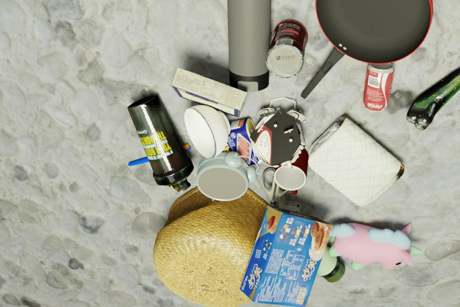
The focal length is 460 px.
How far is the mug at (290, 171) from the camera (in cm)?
106.1
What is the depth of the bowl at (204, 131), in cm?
97.4
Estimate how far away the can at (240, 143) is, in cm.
105.3
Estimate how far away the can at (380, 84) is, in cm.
92.9
